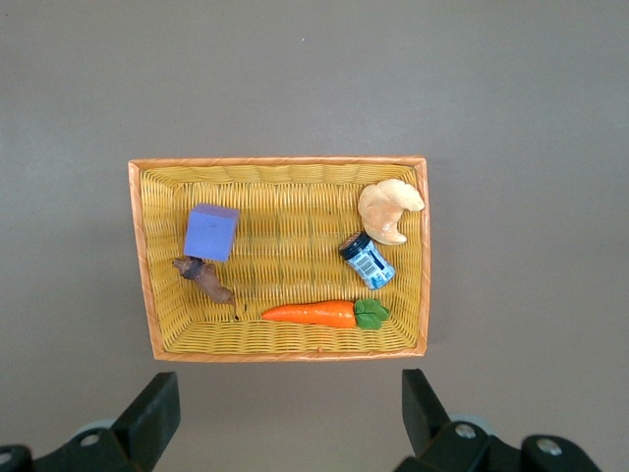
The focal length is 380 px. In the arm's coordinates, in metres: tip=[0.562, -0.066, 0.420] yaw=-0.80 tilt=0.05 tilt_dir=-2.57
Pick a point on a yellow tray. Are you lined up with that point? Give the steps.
Yellow tray: pixel (296, 202)
Spot straight below the gripper: (309, 232)
Error right in the picture ≈ -0.018 m
Error up in the picture ≈ 0.046 m
Picture right, in the arm's axes = (cos(yaw), sin(yaw)) = (cos(-0.80), sin(-0.80)) = (0.697, -0.717)
Picture up, in the arm's axes = (-sin(yaw), cos(yaw)) = (0.717, 0.697)
Move = error right · picture right + error up · picture up = -0.018 · (0.697, -0.717) + 0.046 · (0.717, 0.697) = (0.020, 0.045) m
Target = tip + move = (0.562, -0.066) + (0.020, 0.045) = (0.582, -0.021) m
Length of the move = √(0.020² + 0.045²) = 0.049 m
Lined up (within 0.02 m)? 0.049 ≥ 0.02, so no
